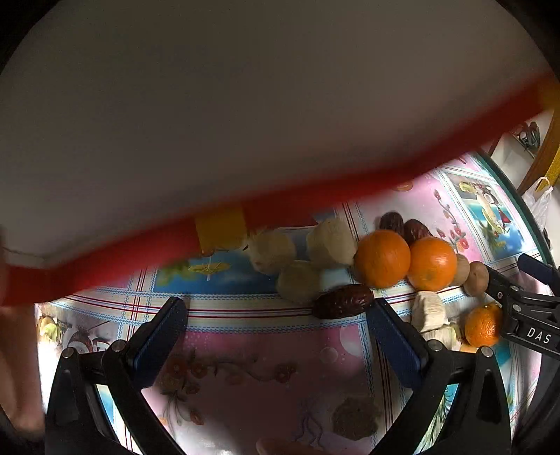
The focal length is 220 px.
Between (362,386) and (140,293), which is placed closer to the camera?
(362,386)

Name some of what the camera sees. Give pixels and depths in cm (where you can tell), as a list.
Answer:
- dark brown date (343, 301): 10.0 cm
- little orange (483, 324)

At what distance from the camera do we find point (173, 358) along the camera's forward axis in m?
0.092

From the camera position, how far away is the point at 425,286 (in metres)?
0.103

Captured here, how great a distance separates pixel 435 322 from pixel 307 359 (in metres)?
0.070

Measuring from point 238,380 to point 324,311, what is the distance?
0.184 ft

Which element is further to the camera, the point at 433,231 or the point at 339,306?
the point at 433,231

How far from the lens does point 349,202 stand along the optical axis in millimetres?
158

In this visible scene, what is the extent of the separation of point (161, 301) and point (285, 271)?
0.076 metres

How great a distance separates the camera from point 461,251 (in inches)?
5.22

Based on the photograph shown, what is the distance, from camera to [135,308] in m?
0.107

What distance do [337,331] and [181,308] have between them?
84mm

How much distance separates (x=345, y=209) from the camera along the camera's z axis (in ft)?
0.507

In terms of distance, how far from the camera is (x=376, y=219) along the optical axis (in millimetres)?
149

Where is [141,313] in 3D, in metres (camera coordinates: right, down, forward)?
(-0.082, 0.046, 0.105)

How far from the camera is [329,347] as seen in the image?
99mm

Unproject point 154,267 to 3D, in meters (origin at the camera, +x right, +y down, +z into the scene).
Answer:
(-0.081, 0.020, 0.124)

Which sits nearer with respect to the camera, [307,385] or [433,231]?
[307,385]
